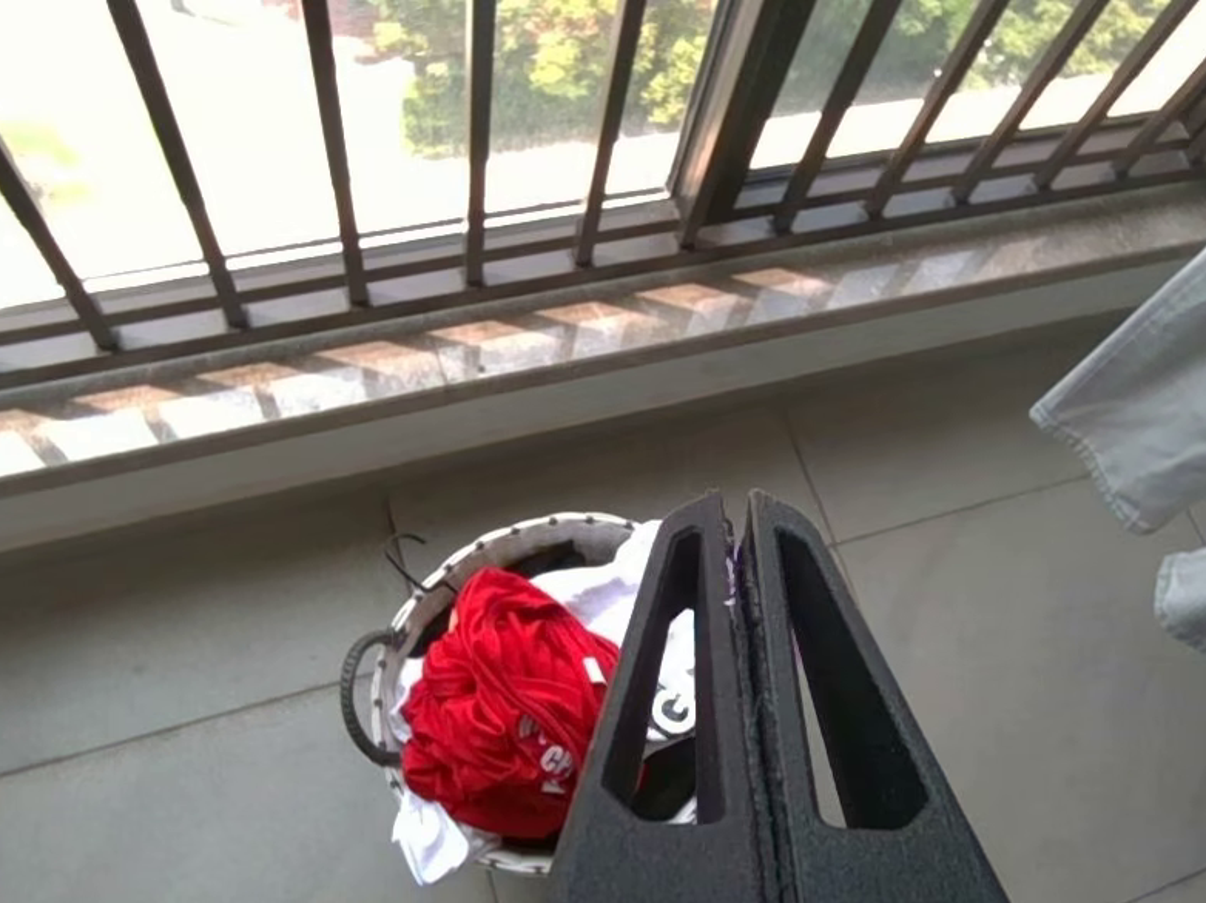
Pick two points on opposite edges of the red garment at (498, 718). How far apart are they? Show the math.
Physical size ≈ 23.5 cm
Endpoints: (463, 821), (542, 591)
Size in pixels = sqrt((542 - 463)^2 + (821 - 591)^2) = 243 px
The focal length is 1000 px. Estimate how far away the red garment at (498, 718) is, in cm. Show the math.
Depth = focal length * physical size / size in pixels = 1000 * 23.5 / 243 = 96.7 cm
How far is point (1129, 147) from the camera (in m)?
1.36
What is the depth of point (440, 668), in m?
0.92
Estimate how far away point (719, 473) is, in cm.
151.9
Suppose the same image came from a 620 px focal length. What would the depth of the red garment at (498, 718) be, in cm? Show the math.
Depth = focal length * physical size / size in pixels = 620 * 23.5 / 243 = 60.0 cm
